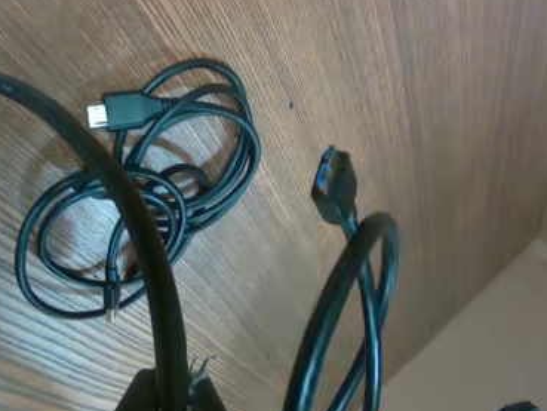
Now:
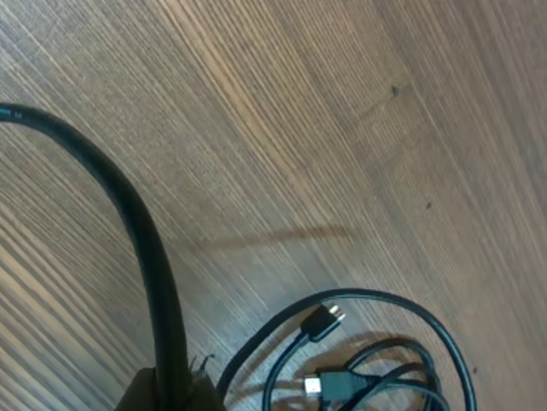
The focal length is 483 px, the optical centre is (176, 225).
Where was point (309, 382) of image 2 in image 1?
[92, 110]
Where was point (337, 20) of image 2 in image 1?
out of view
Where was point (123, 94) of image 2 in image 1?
out of view
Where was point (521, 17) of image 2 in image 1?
out of view
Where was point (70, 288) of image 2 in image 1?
out of view
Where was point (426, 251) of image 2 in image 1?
out of view
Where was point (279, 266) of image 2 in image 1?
out of view
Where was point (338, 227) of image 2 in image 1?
out of view
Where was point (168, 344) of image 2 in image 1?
on the gripper
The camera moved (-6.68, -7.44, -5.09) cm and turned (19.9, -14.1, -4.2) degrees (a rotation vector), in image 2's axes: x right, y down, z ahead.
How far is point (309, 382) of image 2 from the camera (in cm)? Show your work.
In image 1: (92, 110)
Lens distortion: small
Corrected for the turn = (92, 110) rotated by (-19.9, 14.1, 4.2) degrees = (216, 280)
Shift in y = 280 - 382 = -102 px
Pixels from centre = 280 - 225 = 55 px
Depth = (focal length × move down - pixels from centre × move ahead) / shift = (483 × (-7.44) - 55 × (-5.09)) / (-102) = (-3593.52 - (-279.95)) / (-102) = -3313.57 / (-102) = 32.5 cm
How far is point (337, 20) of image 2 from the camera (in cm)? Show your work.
In image 1: out of view, so can't triangulate
Depth by eye ≈ 25.8 cm
